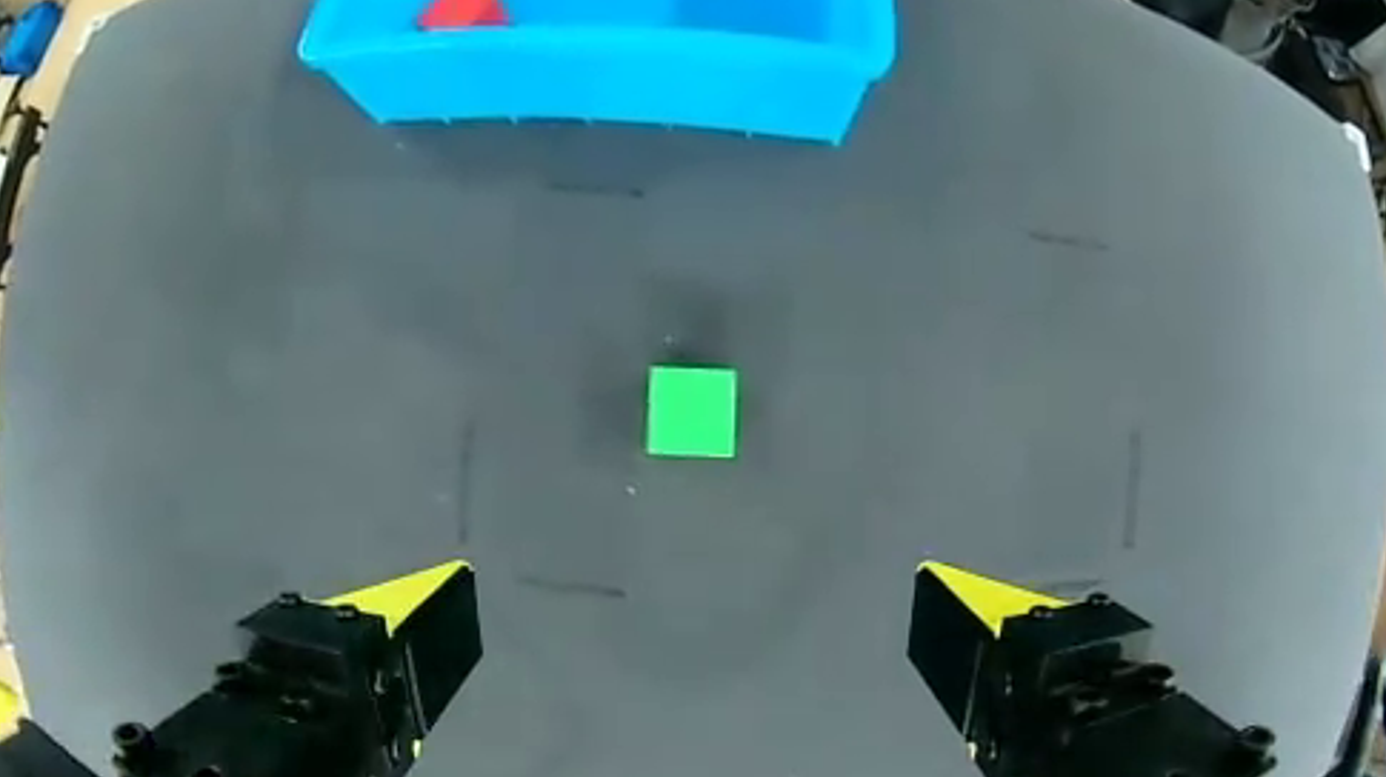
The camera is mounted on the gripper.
Q: Could a parallel gripper set to 2 cm close around the small green cube seen at [687, 409]? True or false?
A: False.
Q: Please compute the straight-line distance between the small red cube seen at [458, 4] and the small green cube seen at [687, 409].
A: 20.2 cm.
Q: depth from camera for the blue plastic box
A: 20.6 cm.
Q: The small red cube seen at [458, 4] — depth?
A: 21.3 cm.
